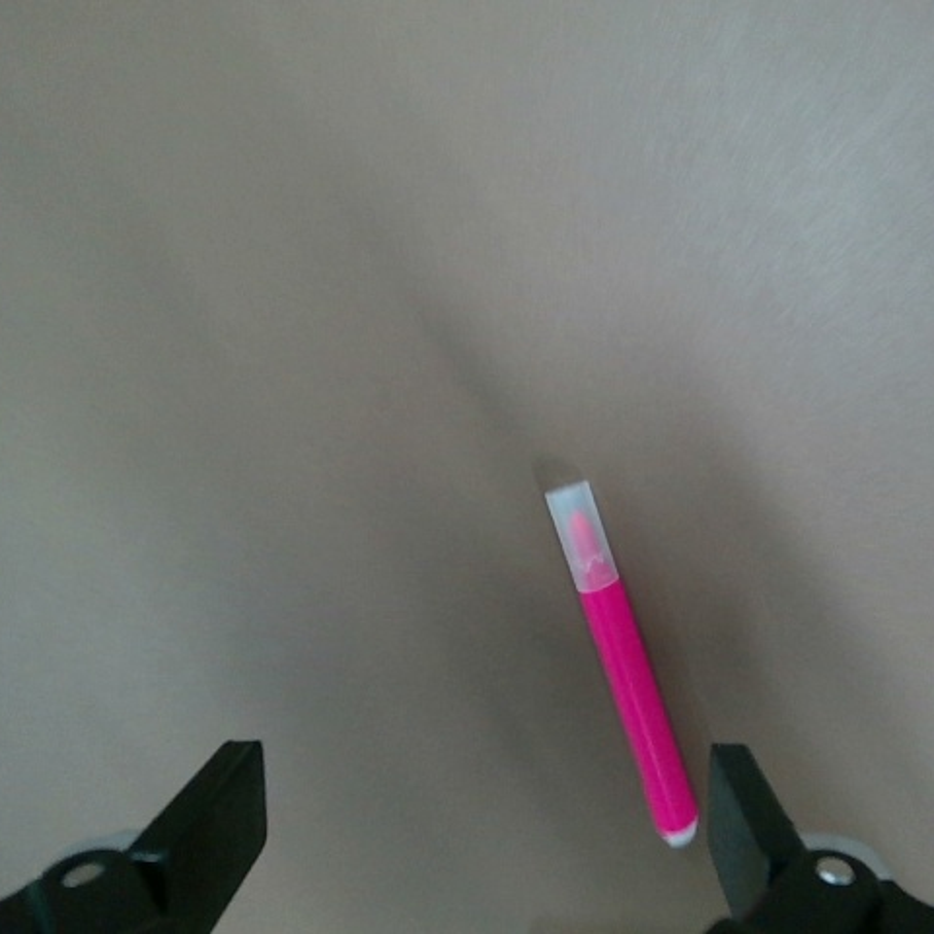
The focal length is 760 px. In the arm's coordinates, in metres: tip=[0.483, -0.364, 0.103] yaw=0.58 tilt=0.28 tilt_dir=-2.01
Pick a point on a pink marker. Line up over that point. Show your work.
Pink marker: at (602, 594)
Spot straight below the gripper: (579, 584)
Offset right in the image ≈ 0.008 m
Offset up in the image ≈ -0.003 m
Image right, in the arm's axes = (cos(yaw), sin(yaw)) = (cos(0.58), sin(0.58)) = (0.836, 0.548)
Image up, in the arm's axes = (-sin(yaw), cos(yaw)) = (-0.548, 0.836)
Move = offset right × image right + offset up × image up = 0.008 × (0.836, 0.548) + (-0.003) × (-0.548, 0.836) = (0.008, 0.002) m
Target = tip + move = (0.483, -0.364) + (0.008, 0.002) = (0.491, -0.362) m
Distance to move = √(0.008² + 0.002²) = 0.008 m
Already lined up (within 0.02 m)? 0.008 < 0.02, so yes
